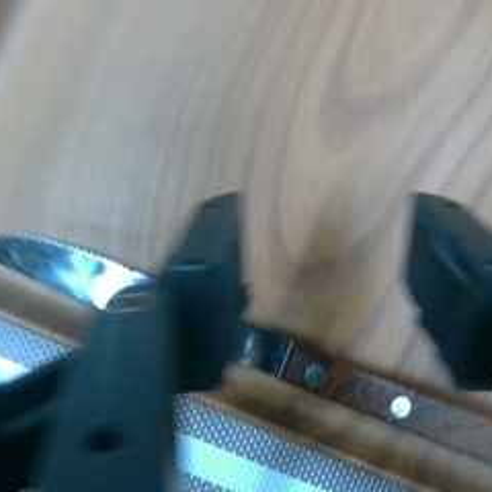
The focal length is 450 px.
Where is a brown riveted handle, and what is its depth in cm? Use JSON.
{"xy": [322, 374], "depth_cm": 14.0}
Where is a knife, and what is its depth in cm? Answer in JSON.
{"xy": [58, 263], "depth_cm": 14.0}
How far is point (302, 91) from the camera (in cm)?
14.4
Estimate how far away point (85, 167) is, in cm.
14.2
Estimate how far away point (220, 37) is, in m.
0.144
